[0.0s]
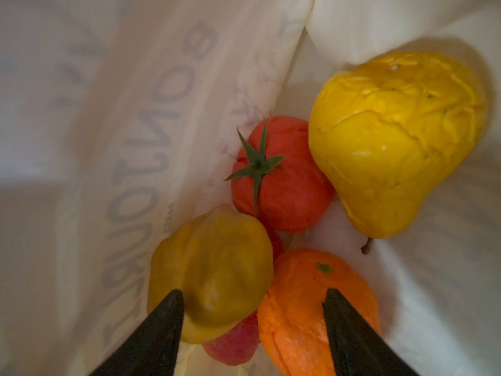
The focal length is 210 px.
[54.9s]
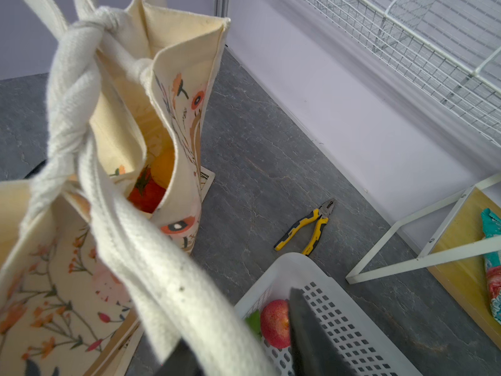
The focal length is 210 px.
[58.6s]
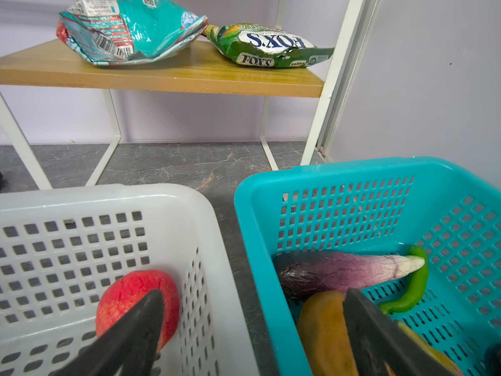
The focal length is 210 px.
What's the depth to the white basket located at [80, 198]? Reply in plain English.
The distance between the lens and the white basket located at [80, 198] is 14.8 cm.

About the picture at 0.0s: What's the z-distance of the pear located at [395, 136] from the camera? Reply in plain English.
The camera is separated from the pear located at [395, 136] by 7.8 cm.

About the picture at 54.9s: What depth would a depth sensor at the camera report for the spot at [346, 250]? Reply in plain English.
The spot at [346, 250] has a depth from the camera of 41.9 cm.

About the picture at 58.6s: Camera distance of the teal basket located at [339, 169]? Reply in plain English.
The range from the camera to the teal basket located at [339, 169] is 20.4 cm.

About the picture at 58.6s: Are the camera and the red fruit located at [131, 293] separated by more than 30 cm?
no

